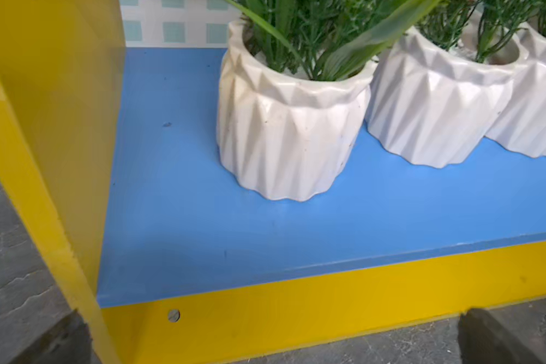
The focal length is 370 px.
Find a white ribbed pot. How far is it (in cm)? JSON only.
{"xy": [286, 121], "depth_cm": 18.9}
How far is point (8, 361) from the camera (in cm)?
26.9
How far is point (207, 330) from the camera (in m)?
0.295
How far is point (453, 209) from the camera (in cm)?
24.4
